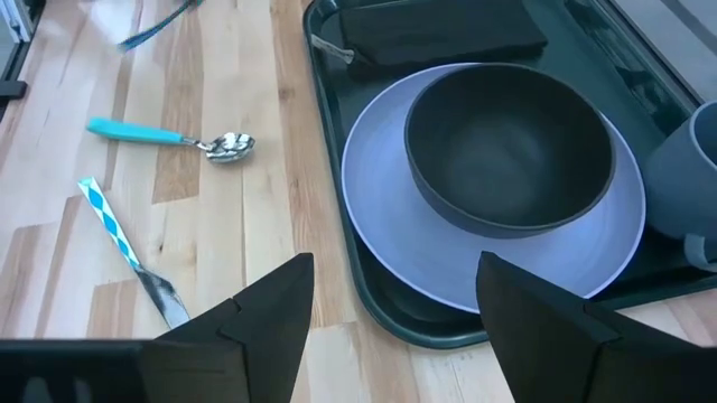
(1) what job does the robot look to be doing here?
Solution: It looks like it's sorting or setting out tableware around a tray.
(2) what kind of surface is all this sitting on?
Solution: A light wooden surface with a plank pattern.
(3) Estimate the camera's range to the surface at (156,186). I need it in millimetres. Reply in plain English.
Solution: From the lens, the surface at (156,186) is about 359 millimetres away.
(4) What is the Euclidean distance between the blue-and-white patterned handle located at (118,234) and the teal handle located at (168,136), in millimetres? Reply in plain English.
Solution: The blue-and-white patterned handle located at (118,234) and the teal handle located at (168,136) are 111 millimetres apart.
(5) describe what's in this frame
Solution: A gripper is above a wooden surface with a dark tray holding a light purple plate, a dark bowl and a grey mug, with a spoon and a knife lying to the left.
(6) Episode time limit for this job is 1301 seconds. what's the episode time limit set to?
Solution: 1301 seconds
